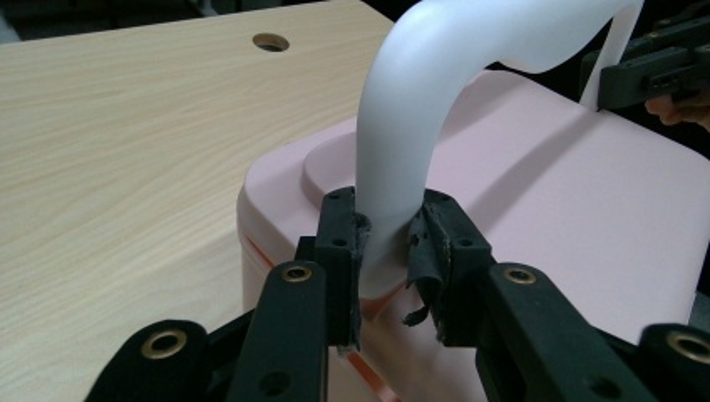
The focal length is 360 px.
Which is the more distant of point (437, 96) and the pink box at (588, 226)? Answer in a sentence. -> The pink box at (588, 226) is further away.
Which is the more distant of point (313, 185) and point (369, 206)? Answer in a sentence. -> Point (313, 185) is further away.
Which is the more distant of point (206, 36) and point (439, 103)? Answer in a sentence. -> Point (206, 36) is further away.
Is the camera more than 50 centimetres away from point (672, 22)? (Y/N) -> N
